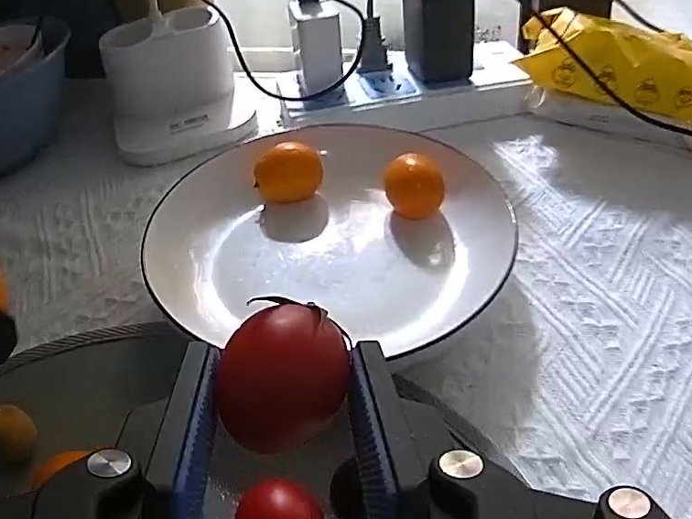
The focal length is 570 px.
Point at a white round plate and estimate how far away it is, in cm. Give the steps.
Position in the image: (214, 268)
Opposite edges: (148, 224), (515, 253)
Size in the image = sqrt((515 - 148)^2 + (253 - 224)^2) = 368 px
Actual size ≈ 17.5 cm
Distance = focal length * actual size / size in the image = 570 * 17.5 / 368 = 27.1 cm
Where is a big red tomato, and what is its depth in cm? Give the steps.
Position in the image: (283, 379)
Opposite edges: (242, 323), (318, 427)
Size in the image = sqrt((318 - 242)^2 + (427 - 323)^2) = 129 px
Actual size ≈ 2.6 cm
Distance = focal length * actual size / size in the image = 570 * 2.6 / 129 = 11.5 cm
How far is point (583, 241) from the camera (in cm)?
26.8
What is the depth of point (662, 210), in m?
0.27
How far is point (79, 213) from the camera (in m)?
0.34
